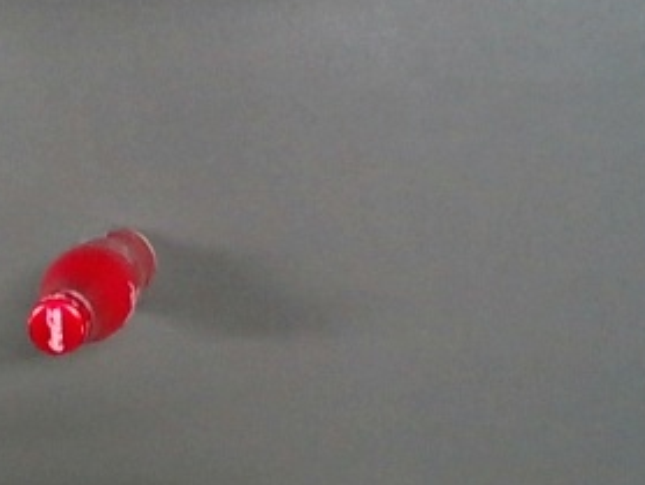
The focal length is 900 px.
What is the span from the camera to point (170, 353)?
1.938 ft

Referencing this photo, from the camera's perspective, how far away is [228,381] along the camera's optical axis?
59.7 cm

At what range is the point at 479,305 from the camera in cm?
60.9

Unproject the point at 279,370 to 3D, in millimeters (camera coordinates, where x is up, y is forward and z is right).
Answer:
(-86, 600, -30)

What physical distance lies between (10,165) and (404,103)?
259 mm

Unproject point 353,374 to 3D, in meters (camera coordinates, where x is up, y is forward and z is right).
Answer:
(-0.089, 0.606, 0.019)

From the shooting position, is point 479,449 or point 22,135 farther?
point 479,449

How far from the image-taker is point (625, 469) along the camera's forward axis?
0.64 metres

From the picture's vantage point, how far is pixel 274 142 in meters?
0.58

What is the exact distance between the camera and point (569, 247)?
2.003 ft

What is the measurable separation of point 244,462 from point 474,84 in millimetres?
292

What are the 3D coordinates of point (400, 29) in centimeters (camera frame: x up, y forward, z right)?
(13.5, 58.1, 4.8)

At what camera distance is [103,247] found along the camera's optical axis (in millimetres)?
493

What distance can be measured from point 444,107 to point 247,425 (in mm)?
247

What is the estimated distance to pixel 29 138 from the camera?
563 millimetres

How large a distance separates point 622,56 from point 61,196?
37.1cm

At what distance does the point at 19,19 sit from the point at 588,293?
411 millimetres

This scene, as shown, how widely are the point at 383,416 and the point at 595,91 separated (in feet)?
0.82

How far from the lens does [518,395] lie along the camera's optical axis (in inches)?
24.41

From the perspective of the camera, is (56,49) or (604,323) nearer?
(56,49)

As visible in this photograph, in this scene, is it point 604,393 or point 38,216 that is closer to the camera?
point 38,216
